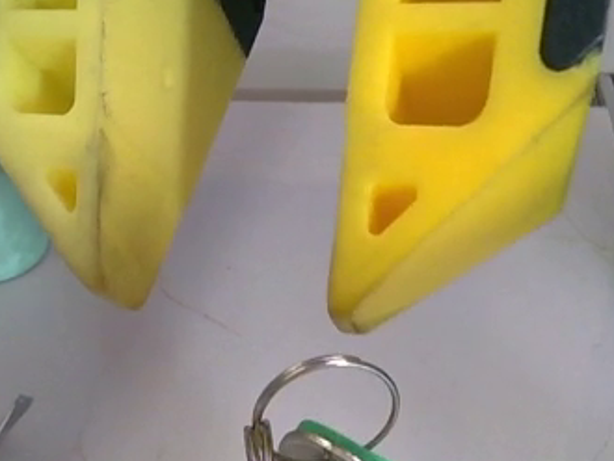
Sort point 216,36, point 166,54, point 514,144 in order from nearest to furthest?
point 514,144
point 166,54
point 216,36

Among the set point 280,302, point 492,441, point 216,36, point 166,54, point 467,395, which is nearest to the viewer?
point 166,54

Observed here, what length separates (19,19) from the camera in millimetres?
92

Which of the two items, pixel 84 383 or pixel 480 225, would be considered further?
pixel 84 383

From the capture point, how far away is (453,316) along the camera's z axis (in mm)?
388

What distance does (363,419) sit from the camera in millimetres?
329

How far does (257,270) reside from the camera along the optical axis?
43.6 centimetres

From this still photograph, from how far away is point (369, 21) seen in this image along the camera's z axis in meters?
0.08

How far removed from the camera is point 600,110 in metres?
0.60

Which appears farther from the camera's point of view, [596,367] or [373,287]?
[596,367]

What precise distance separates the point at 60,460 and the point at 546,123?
296mm

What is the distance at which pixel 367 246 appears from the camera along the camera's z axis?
8.2 cm

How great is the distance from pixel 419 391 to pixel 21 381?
0.655ft

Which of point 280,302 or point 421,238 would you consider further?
point 280,302

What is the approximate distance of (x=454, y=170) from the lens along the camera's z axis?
0.08 meters

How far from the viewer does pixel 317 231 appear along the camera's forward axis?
18.51 inches

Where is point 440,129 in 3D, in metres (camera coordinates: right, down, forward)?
(0.014, -0.011, 0.080)

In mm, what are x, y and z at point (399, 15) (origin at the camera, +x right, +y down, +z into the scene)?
(10, -23, 81)

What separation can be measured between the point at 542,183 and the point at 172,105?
5.4 cm

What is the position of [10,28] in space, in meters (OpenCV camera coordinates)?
(-0.038, -0.025, 0.093)

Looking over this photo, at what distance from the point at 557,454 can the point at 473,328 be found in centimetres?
8.8

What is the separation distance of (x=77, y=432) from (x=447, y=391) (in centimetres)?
17.4
